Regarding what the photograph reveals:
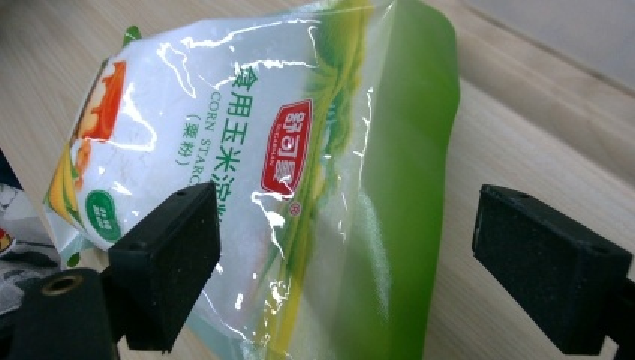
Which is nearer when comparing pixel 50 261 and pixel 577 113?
pixel 577 113

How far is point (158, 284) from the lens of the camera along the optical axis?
0.207 feet

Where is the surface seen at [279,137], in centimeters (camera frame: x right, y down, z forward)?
(-1.5, -1.7, 13.0)

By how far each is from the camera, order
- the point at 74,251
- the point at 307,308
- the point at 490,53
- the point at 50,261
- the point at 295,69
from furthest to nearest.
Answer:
the point at 50,261, the point at 74,251, the point at 490,53, the point at 295,69, the point at 307,308

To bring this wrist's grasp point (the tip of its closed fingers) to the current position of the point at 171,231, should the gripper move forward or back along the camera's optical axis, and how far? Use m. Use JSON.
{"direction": "back", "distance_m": 0.043}

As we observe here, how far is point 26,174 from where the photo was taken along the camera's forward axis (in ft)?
0.806

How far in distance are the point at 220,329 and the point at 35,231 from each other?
22.0 cm

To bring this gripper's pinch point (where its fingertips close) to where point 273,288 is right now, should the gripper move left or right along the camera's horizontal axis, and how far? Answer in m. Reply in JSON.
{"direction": "left", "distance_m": 0.024}

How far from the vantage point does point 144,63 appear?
0.493ft

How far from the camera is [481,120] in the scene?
6.00 inches

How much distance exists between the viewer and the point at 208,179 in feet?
0.447

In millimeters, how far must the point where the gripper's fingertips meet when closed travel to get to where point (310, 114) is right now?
38

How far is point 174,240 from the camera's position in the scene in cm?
6.9

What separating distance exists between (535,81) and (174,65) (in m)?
0.166

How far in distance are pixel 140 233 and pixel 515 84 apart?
165mm

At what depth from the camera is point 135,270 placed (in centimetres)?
6.1

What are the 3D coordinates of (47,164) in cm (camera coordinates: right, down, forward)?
(-20.1, -1.2, 24.1)

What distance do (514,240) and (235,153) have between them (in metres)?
0.104

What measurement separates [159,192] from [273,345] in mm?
79

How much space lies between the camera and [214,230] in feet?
0.294

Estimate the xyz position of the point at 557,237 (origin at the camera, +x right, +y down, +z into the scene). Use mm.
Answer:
(50, 12, 67)

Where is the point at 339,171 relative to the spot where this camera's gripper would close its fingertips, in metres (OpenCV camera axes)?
(-0.001, -0.011, 0.001)

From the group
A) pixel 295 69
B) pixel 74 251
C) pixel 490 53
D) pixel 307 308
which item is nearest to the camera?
pixel 307 308

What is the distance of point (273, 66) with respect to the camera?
13.8cm

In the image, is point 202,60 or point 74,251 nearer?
point 202,60

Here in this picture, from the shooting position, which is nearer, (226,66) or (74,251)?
(226,66)
